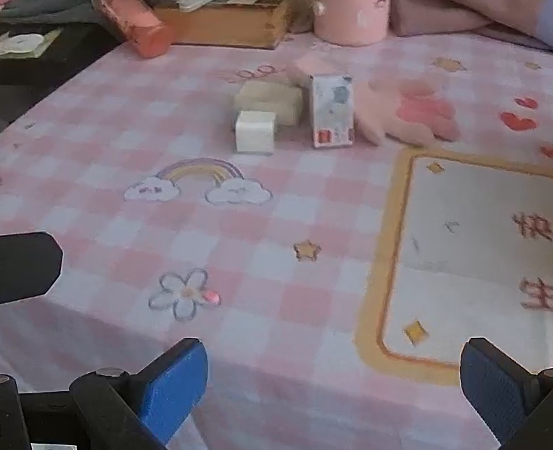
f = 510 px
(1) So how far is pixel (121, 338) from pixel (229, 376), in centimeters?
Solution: Roughly 6.5 cm
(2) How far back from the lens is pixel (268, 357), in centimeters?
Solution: Roughly 25.4 cm
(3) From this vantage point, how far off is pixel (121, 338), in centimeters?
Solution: Roughly 27.6 cm
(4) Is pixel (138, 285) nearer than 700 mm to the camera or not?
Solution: Yes
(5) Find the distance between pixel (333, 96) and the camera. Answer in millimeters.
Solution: Roughly 372 mm
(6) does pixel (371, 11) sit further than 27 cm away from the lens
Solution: Yes
